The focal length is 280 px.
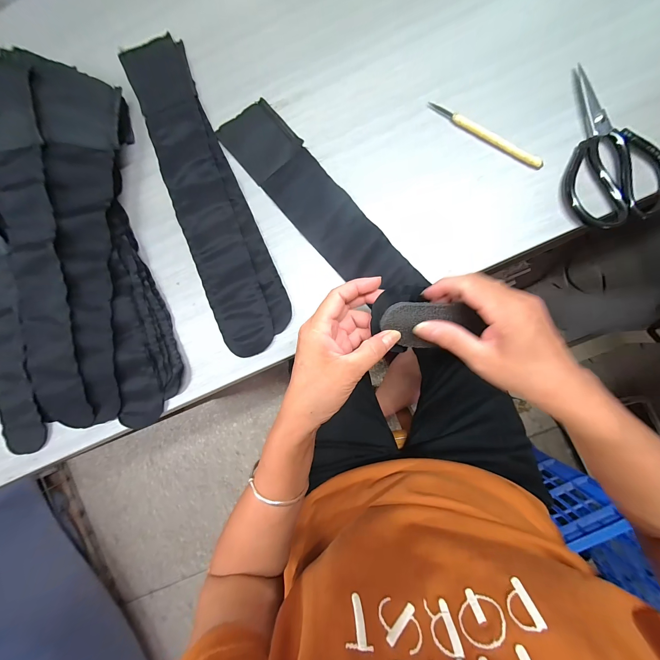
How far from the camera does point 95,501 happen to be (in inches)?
42.49

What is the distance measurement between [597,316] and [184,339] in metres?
1.281

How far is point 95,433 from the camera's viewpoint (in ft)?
1.153

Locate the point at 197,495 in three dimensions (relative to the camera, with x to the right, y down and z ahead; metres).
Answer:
(-0.513, 0.638, 1.084)

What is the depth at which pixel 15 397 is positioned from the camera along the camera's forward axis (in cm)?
35.5

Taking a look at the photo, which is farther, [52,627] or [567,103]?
[52,627]

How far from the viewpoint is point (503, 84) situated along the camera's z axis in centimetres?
32.7

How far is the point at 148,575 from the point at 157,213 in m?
1.354

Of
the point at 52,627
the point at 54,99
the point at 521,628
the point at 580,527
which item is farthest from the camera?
the point at 52,627

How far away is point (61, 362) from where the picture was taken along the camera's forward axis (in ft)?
1.075

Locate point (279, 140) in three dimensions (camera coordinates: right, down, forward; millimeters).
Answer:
(-62, -235, 348)

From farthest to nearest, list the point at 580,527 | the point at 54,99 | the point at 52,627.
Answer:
the point at 52,627 > the point at 580,527 > the point at 54,99

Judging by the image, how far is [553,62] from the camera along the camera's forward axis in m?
0.321

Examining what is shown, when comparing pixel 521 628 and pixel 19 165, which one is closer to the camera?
pixel 521 628

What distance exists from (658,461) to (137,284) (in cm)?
54.3

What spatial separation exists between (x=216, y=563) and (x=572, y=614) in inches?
11.82

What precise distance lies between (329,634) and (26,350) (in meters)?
0.431

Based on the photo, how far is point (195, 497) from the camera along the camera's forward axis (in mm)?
1084

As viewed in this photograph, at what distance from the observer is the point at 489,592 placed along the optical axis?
0.706ft

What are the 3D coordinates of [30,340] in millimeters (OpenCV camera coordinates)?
(-357, 13, 335)

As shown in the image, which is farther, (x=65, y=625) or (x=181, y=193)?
(x=65, y=625)

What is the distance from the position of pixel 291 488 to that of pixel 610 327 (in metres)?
1.235

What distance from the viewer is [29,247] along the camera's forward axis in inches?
12.93
